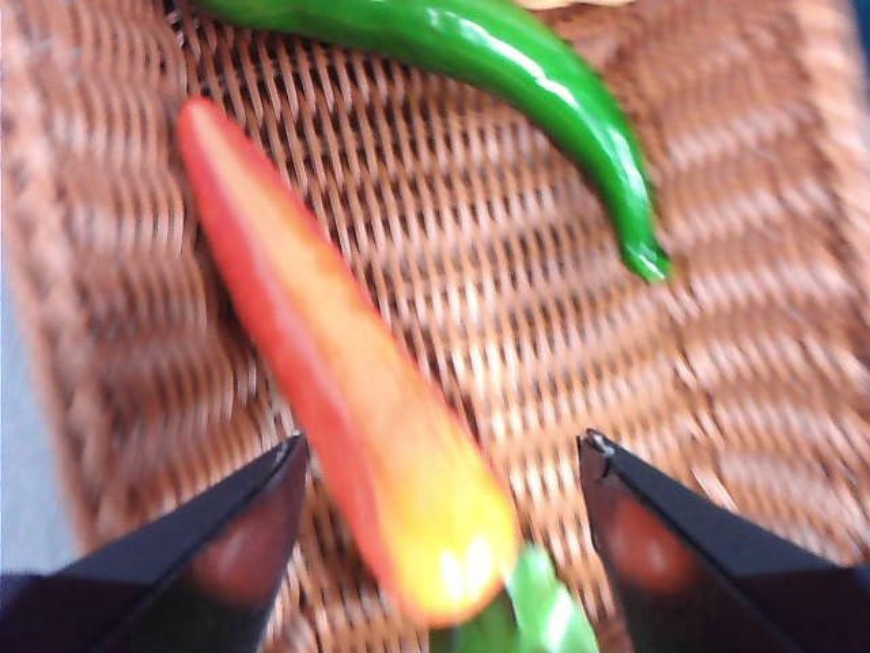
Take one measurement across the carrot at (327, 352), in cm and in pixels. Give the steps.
Real size ≈ 14.7 cm
Edges: (179, 115), (486, 606)
Apparent size = √((486 - 179)² + (606 - 115)²) = 579 px
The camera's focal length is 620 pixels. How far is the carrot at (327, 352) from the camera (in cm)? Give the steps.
Distance from the camera = focal length · real size / apparent size = 620 · 14.7 / 579 = 15.7 cm
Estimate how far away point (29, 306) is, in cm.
12.3
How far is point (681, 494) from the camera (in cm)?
8.1
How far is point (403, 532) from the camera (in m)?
0.098
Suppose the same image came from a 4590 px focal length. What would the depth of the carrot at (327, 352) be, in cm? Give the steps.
Distance from the camera = focal length · real size / apparent size = 4590 · 14.7 / 579 = 116.5 cm
